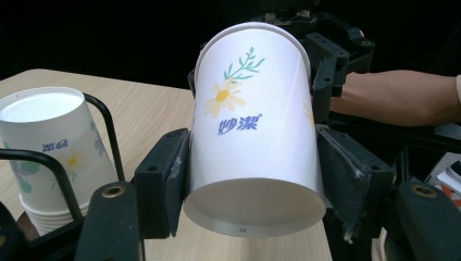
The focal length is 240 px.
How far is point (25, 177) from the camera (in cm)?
16.5
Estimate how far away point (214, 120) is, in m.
0.081
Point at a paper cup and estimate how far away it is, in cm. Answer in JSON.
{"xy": [254, 198], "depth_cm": 7.7}
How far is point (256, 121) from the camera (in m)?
0.075
